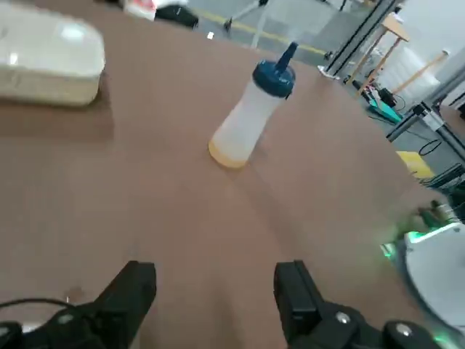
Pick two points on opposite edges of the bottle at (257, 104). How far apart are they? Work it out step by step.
True span ≈ 19.8 cm
Edges: (221, 164), (296, 43)
Span in the image = √((296 − 221)² + (164 − 43)²) = 142 px
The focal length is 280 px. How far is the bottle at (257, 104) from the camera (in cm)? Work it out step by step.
Depth = focal length × true span / span in the image = 280 × 19.8 / 142 = 39.0 cm
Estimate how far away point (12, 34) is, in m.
0.33
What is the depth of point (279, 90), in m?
0.34
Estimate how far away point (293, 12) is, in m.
2.30
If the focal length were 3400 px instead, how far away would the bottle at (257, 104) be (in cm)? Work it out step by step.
Depth = focal length × true span / span in the image = 3400 × 19.8 / 142 = 474.1 cm
